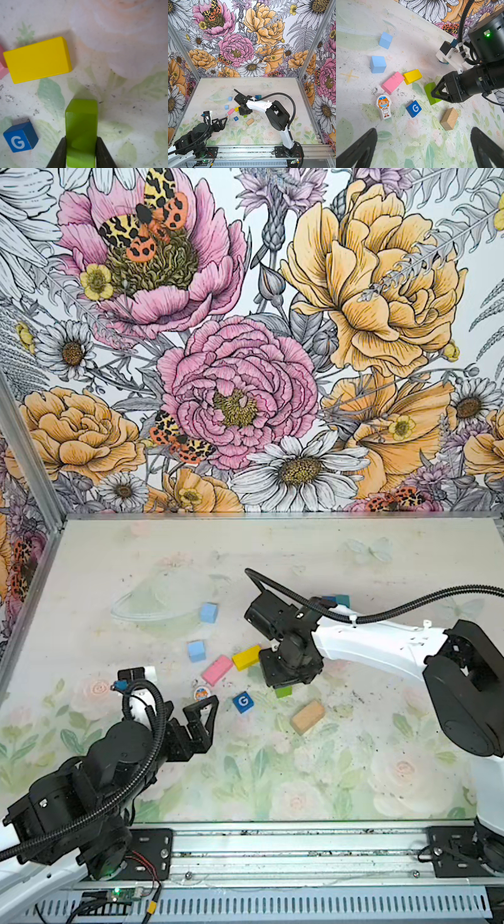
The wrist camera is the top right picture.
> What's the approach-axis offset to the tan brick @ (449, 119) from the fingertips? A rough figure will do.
141 mm
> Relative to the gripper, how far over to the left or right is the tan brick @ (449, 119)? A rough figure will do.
74 mm to the right
